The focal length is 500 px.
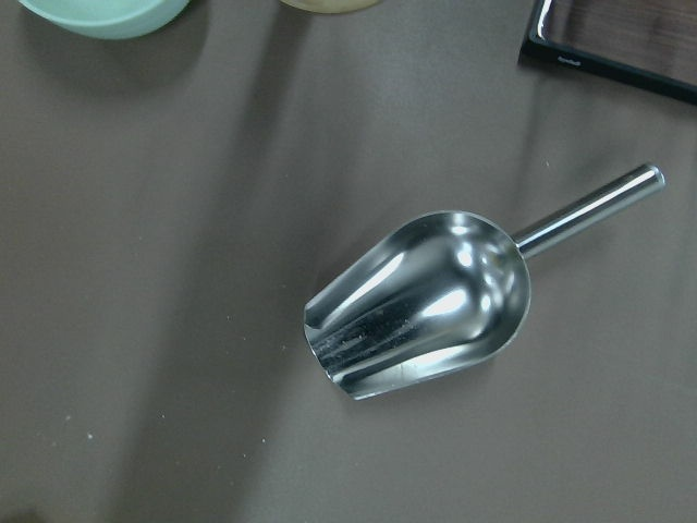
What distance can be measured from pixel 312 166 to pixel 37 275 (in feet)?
0.67

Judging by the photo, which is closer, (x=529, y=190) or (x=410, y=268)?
(x=410, y=268)

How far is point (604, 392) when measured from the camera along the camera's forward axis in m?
0.34

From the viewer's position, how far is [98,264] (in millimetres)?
347

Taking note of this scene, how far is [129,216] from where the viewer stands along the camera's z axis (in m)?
0.35

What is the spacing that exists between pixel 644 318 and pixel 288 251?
0.816ft

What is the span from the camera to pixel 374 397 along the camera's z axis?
0.34 meters

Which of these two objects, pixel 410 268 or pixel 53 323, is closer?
pixel 410 268

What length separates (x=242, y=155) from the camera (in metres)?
0.35

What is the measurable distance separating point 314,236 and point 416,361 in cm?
10.8

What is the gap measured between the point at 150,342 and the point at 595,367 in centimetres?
30.3

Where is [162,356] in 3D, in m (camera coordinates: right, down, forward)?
(-0.127, 0.066, 0.343)

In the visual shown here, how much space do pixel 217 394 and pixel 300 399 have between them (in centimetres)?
5.6

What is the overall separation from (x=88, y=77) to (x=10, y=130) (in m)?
0.07

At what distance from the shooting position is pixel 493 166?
13.84 inches

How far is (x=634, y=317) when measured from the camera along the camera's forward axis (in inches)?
13.56

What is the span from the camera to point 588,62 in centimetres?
34.6

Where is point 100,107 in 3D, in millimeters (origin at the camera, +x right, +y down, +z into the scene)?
(-175, -108, 354)

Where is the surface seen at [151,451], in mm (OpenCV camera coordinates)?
(-133, 129, 339)

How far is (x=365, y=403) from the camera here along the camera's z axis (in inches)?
13.41
